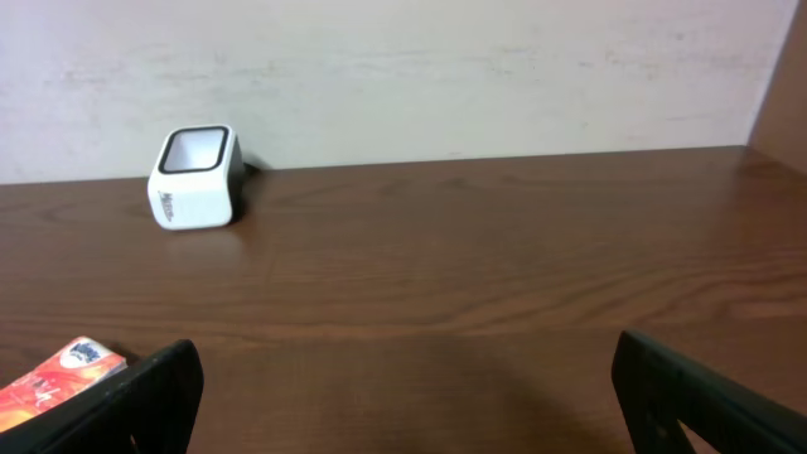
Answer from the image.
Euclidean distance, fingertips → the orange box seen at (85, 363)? Approximately 283mm.
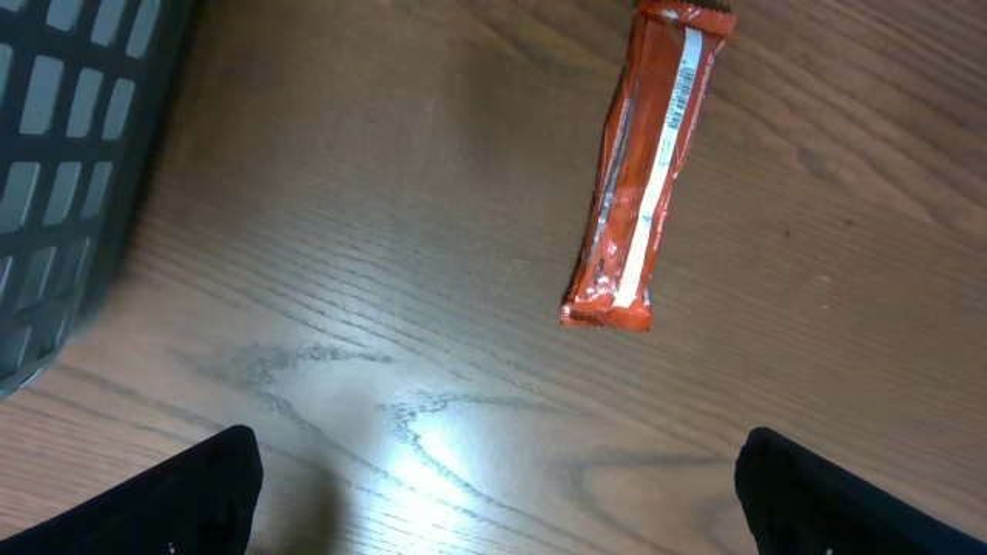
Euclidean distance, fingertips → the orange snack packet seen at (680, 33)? Approximately 243mm.
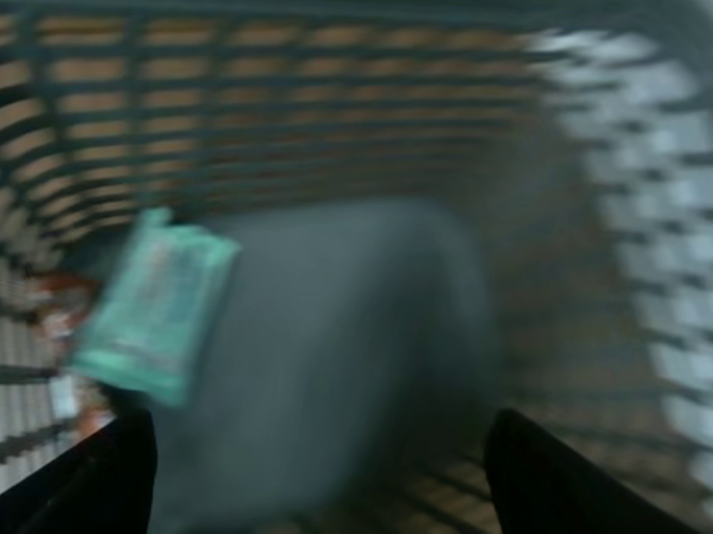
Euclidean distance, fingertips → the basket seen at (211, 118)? Approximately 202mm.
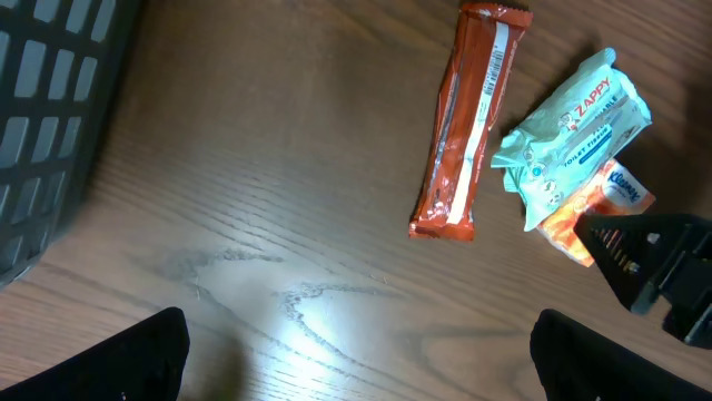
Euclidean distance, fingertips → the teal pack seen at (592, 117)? Approximately 247mm.
